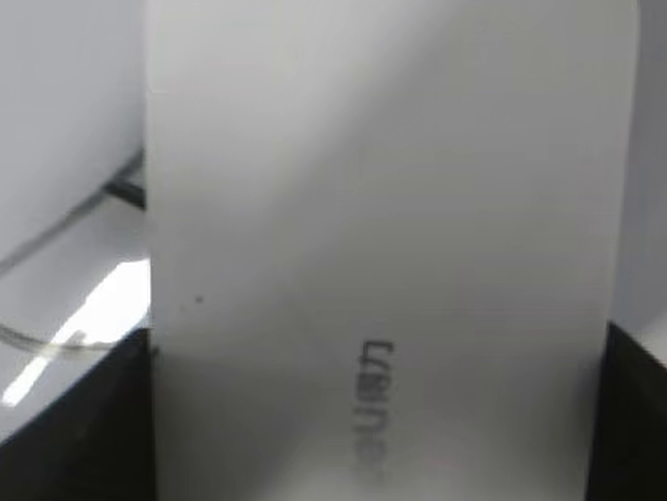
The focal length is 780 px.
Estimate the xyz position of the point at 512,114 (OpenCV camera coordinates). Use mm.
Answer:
(23, -17, 99)

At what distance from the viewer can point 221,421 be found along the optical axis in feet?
0.361

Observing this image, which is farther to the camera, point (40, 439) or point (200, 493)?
point (200, 493)

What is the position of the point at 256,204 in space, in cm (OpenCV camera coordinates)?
(-1.0, -0.6, 10.4)

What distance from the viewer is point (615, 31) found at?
0.315ft

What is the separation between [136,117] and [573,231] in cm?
7.2

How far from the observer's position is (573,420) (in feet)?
0.353

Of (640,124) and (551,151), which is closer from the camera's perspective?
(551,151)

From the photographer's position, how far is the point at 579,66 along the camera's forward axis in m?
0.097

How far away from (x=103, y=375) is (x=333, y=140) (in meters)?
0.041

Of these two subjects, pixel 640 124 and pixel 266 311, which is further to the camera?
pixel 640 124

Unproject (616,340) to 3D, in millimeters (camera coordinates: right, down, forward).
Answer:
(40, 12, 109)

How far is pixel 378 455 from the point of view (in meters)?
0.111

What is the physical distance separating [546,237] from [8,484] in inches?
2.68

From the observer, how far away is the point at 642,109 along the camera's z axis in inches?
5.37

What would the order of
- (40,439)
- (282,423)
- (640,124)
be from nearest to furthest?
(40,439), (282,423), (640,124)

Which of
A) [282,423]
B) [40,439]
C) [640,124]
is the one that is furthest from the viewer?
[640,124]

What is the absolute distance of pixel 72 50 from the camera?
0.421 ft

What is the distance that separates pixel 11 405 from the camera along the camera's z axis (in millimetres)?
147

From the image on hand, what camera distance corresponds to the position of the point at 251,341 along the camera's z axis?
0.108 m

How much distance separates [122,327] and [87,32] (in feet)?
0.166
